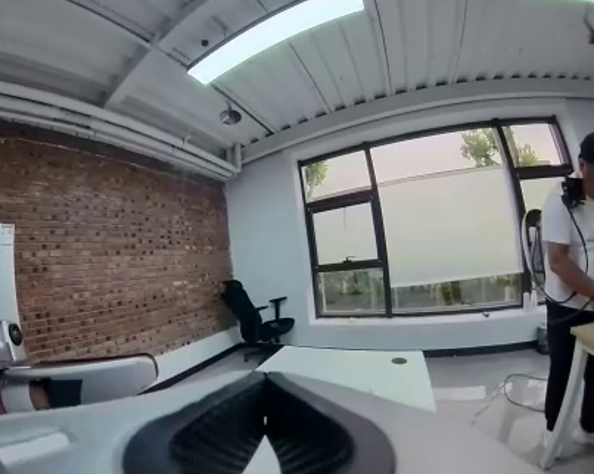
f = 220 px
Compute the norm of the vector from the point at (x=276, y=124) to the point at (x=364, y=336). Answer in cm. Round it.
285

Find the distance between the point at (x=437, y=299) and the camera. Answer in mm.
2426

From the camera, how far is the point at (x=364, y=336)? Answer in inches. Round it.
96

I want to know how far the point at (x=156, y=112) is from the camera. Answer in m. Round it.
2.01

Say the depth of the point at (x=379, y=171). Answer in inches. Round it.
111

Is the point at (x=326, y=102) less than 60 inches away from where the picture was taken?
No

